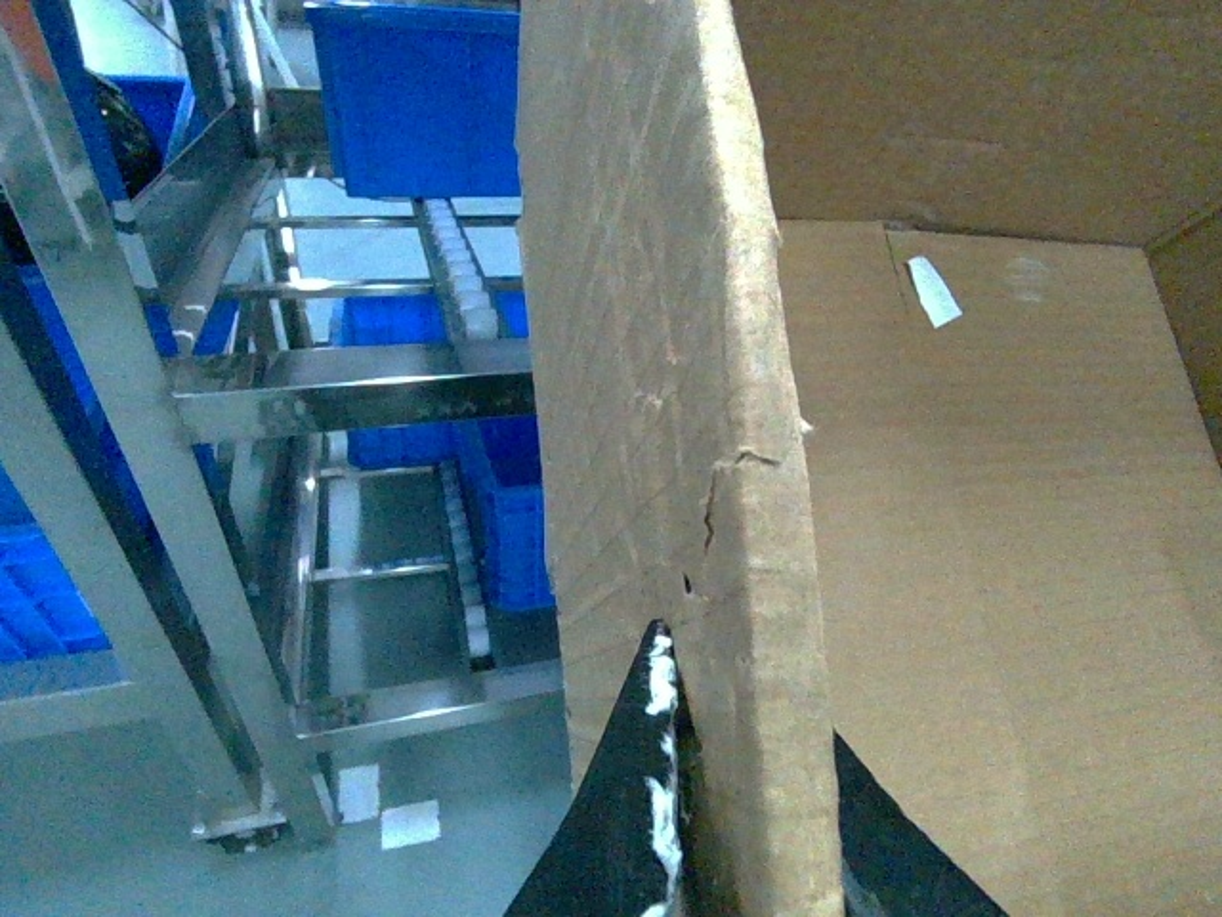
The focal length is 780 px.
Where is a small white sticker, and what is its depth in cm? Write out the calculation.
Position in the image: (936, 297)
Edges: (914, 259), (948, 321)
Apparent size = sqrt((948 - 914)^2 + (321 - 259)^2) = 71 px
Physical size ≈ 3.0 cm
Depth = focal length * physical size / apparent size = 780 * 3.0 / 71 = 33.0 cm
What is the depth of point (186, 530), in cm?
50.1
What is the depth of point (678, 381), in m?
0.084
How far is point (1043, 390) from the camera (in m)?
0.319
